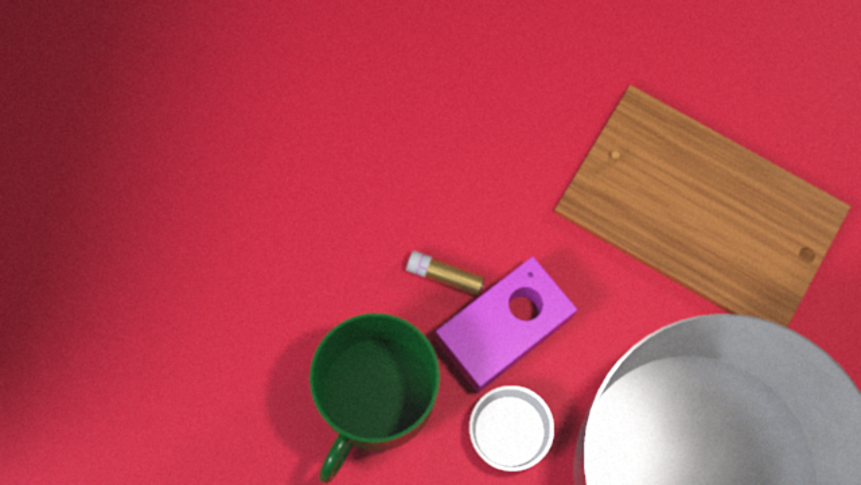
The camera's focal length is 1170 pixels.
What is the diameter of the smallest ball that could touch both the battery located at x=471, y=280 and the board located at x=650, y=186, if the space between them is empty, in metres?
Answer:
0.086 m
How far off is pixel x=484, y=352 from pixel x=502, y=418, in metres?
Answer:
0.061 m
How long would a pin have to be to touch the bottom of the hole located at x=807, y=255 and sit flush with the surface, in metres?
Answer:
0.008 m
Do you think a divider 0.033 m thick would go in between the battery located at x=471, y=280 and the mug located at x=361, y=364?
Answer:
yes
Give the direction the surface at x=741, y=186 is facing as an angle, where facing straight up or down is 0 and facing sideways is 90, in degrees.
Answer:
0°
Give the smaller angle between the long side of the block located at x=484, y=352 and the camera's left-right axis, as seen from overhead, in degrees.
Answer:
38°
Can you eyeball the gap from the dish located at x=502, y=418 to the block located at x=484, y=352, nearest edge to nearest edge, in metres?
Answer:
0.007 m
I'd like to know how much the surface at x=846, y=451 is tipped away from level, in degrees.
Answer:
86°
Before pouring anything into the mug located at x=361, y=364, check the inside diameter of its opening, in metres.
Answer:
0.095 m
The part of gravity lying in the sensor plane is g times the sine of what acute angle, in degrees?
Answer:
16°
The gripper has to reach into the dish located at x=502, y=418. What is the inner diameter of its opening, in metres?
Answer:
0.064 m
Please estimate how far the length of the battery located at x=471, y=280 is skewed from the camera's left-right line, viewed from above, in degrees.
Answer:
21°
